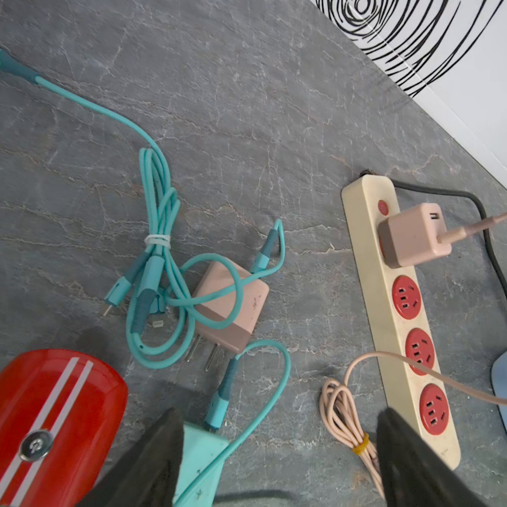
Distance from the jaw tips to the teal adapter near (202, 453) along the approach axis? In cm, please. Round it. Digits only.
3
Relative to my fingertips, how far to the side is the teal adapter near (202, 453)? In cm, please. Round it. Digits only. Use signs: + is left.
+4
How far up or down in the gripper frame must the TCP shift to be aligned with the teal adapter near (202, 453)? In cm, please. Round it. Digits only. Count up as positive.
-7
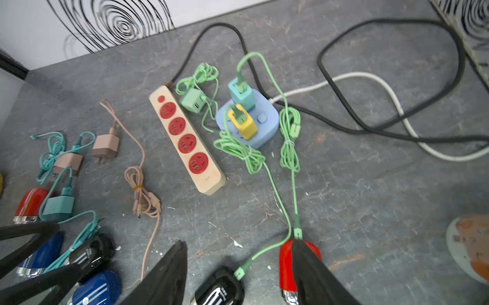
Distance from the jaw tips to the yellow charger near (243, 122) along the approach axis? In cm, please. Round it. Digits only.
18
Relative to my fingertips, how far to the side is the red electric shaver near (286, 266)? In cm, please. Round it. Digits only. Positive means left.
-6
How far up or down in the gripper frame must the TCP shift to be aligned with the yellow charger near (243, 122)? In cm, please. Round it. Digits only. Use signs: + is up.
+1
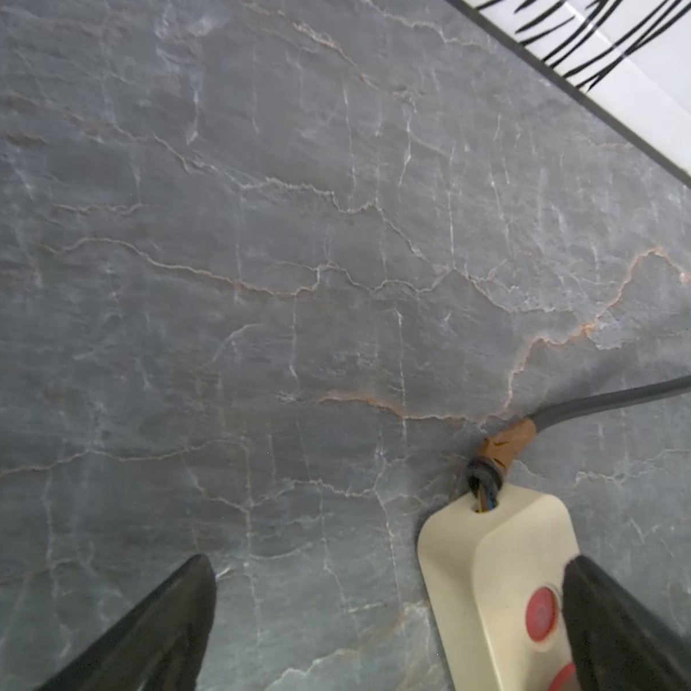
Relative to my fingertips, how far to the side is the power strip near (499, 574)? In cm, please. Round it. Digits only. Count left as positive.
-3
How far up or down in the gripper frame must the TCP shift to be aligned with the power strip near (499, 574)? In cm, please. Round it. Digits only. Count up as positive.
-2
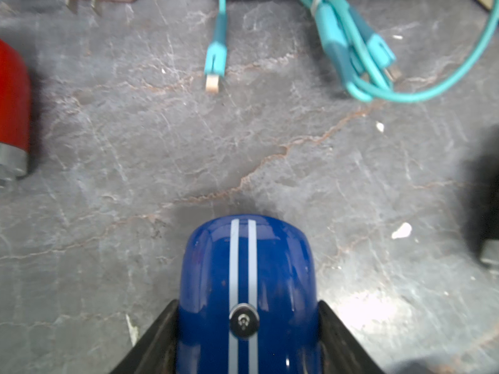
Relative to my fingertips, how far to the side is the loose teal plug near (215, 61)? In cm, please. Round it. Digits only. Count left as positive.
+2
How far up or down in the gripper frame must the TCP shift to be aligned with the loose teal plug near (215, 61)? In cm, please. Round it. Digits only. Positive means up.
+9
